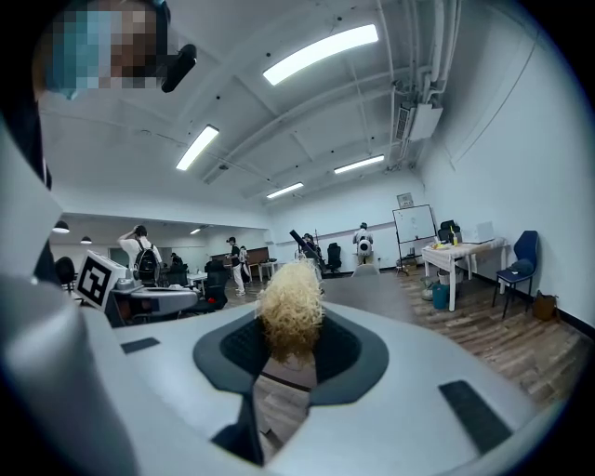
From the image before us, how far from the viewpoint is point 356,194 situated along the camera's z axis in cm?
435.3

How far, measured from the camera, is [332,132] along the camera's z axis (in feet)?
8.890

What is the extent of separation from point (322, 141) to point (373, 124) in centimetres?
125.8

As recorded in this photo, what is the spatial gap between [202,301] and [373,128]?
4.862 meters

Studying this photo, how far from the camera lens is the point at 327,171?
4.097 m

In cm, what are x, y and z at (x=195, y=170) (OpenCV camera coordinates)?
(-276.8, -173.2, 314.2)

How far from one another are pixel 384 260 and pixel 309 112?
442.0 cm

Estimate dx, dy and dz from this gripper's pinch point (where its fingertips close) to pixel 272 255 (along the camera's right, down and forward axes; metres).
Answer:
(-0.958, 0.818, 5.447)

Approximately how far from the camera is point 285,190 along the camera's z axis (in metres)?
3.947

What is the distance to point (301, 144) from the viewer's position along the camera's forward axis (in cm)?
293.1

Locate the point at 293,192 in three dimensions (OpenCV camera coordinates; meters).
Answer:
(-0.121, -1.465, 4.880)

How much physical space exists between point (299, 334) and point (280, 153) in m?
3.873

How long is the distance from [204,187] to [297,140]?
9.576 feet

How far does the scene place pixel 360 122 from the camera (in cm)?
239.4

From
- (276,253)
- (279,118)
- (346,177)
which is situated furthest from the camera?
(276,253)

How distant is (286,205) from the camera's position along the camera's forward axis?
18.247 ft

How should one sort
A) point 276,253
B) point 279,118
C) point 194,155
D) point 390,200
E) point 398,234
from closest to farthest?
point 194,155, point 279,118, point 398,234, point 390,200, point 276,253

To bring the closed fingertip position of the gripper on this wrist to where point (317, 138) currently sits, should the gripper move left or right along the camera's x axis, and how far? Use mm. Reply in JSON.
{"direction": "right", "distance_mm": 492}

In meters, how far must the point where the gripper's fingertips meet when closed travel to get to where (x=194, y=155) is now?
2.801

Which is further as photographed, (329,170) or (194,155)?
(329,170)

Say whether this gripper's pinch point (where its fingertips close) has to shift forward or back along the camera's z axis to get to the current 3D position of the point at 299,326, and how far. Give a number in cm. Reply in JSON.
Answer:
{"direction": "back", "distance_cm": 3.5}

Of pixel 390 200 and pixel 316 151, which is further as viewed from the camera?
pixel 390 200

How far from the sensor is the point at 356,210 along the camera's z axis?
434.8 centimetres

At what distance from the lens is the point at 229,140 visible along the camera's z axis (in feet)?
8.469

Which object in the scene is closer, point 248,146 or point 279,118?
point 279,118

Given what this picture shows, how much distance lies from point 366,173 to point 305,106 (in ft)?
9.912

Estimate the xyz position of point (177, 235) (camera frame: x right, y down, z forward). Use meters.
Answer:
(-4.677, 0.078, 4.477)
